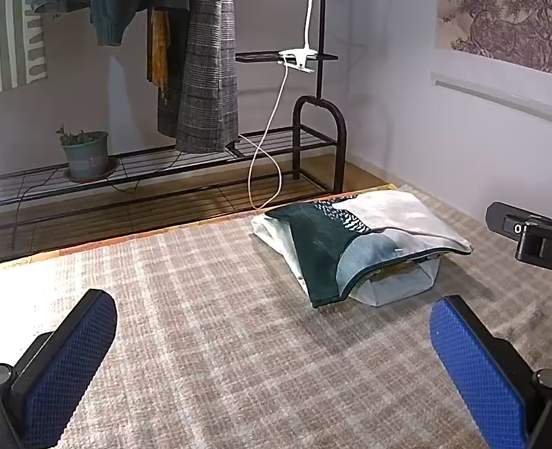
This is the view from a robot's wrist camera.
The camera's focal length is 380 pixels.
### Distance between point (473, 8) and point (75, 130) please
(A) 149 centimeters
(B) 73 centimeters
(C) 620 centimeters
(D) 304 centimeters
A

### what depth is point (361, 187) at
(A) 157 centimeters
(B) 34 centimeters
(C) 57 centimeters
(D) 95 centimeters
A

### Which is further off, point (407, 346) or point (41, 25)?
(A) point (407, 346)
(B) point (41, 25)
B

### Estimate the real-world distance between point (468, 439) and point (361, 187).
(A) 246 centimeters
(B) 134 centimeters
B

### camera-to-point (342, 135) minus camera-to-point (468, 439)?
(A) 53 centimeters
(B) 29 centimeters
(C) 96 centimeters
C

### Say the depth of point (75, 130).
(A) 207 centimeters
(B) 130 centimeters
B

### How far away from the viewer does point (473, 8) sit?
(A) 95 centimeters
(B) 167 centimeters
(C) 517 centimeters
(D) 294 centimeters
A

